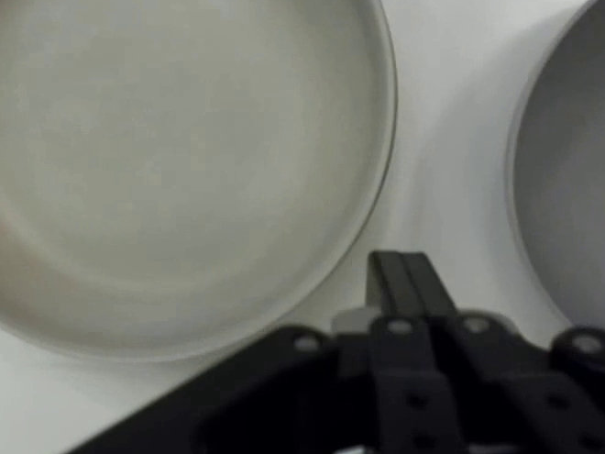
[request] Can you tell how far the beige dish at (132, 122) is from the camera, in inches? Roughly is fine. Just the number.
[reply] 12
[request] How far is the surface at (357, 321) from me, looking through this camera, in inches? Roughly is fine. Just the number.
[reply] 6
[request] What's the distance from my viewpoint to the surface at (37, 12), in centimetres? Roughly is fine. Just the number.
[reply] 30
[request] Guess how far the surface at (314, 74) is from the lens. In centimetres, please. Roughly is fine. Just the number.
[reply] 30
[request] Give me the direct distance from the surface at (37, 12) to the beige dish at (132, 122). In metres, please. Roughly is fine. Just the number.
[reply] 0.06
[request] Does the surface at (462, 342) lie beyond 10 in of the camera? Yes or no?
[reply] No
